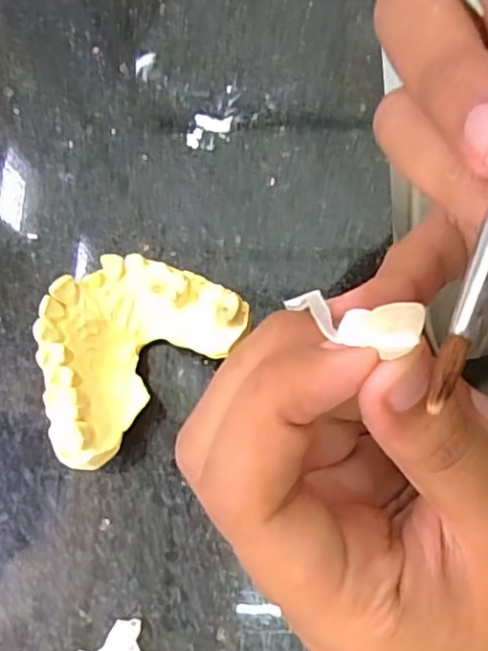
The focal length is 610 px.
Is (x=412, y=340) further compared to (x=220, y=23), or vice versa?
(x=220, y=23)

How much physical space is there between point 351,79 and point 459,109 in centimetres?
13.6

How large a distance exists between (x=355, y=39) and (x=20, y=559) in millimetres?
223

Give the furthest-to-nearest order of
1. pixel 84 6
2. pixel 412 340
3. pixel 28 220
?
1. pixel 84 6
2. pixel 28 220
3. pixel 412 340

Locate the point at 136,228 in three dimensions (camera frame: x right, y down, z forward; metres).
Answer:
(-0.039, -0.035, 0.222)

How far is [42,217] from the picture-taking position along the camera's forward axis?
8.87 inches

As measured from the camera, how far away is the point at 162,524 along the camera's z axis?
7.51 inches

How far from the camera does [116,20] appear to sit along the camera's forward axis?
24.8 centimetres

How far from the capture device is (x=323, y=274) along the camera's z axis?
213 millimetres

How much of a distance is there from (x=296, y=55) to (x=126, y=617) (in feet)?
0.687

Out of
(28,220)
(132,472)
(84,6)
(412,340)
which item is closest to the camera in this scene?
(412,340)

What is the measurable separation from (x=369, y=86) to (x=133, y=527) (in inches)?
7.11

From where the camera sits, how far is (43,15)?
0.252 meters

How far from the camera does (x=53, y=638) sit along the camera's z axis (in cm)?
18.4

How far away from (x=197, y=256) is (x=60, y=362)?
0.062m

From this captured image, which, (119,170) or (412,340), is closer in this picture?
(412,340)

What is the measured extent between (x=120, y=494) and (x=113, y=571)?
23 mm

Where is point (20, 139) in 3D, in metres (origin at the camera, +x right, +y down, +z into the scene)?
(-0.085, -0.071, 0.236)

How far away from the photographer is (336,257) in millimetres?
213

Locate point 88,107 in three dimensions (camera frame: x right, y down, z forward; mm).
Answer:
(-60, -84, 239)

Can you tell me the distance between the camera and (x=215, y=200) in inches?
8.77

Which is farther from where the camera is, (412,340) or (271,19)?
(271,19)

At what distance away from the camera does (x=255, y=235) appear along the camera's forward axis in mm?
218
